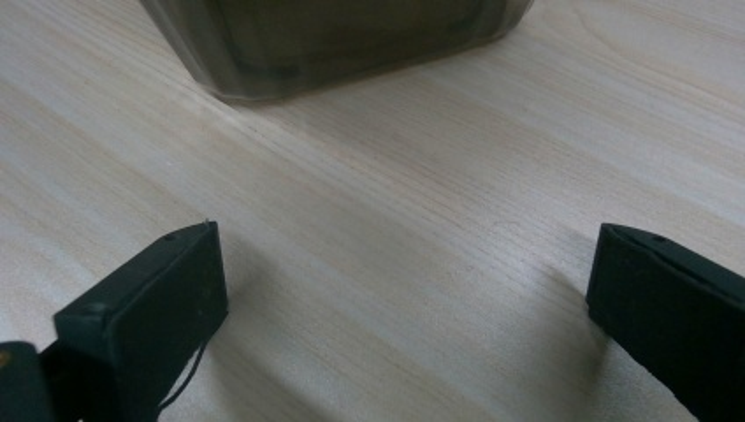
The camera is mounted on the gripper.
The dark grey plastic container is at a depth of 10 cm.
